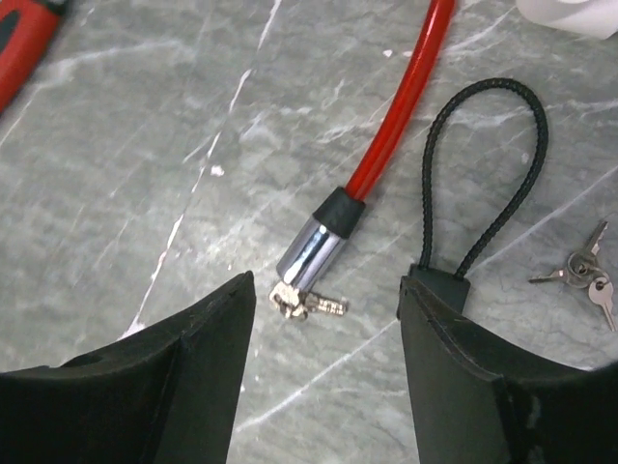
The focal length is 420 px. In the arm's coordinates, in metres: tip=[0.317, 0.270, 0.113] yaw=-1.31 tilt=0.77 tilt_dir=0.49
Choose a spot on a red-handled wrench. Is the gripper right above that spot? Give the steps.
Red-handled wrench: at (5, 48)
Spot straight below the gripper: (369, 240)
Error right in the picture ≈ -0.223 m
Error up in the picture ≈ 0.115 m
Picture right, in the arm's axes = (cos(yaw), sin(yaw)) = (cos(-1.31), sin(-1.31)) = (0.258, -0.966)
Picture up, in the arm's axes = (-sin(yaw), cos(yaw)) = (0.966, 0.258)
Move = error right * picture right + error up * picture up = -0.223 * (0.258, -0.966) + 0.115 * (0.966, 0.258) = (0.054, 0.245) m
Target = tip + move = (0.317, 0.270) + (0.054, 0.245) = (0.371, 0.515) m
Length of the move = sqrt(0.054^2 + 0.245^2) = 0.251 m
Lined up (within 0.02 m)? 0.251 >= 0.02, so no
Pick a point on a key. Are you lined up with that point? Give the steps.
Key: at (600, 292)
Spot straight below the gripper: (369, 240)
Error right in the picture ≈ 0.127 m
Error up in the picture ≈ -0.024 m
Picture right, in the arm's axes = (cos(yaw), sin(yaw)) = (cos(-1.31), sin(-1.31)) = (0.258, -0.966)
Picture up, in the arm's axes = (-sin(yaw), cos(yaw)) = (0.966, 0.258)
Move = error right * picture right + error up * picture up = 0.127 * (0.258, -0.966) + (-0.024) * (0.966, 0.258) = (0.010, -0.129) m
Target = tip + move = (0.317, 0.270) + (0.010, -0.129) = (0.327, 0.141) m
Length of the move = sqrt(0.010^2 + (-0.129)^2) = 0.129 m
Lined up (within 0.02 m)? 0.129 >= 0.02, so no
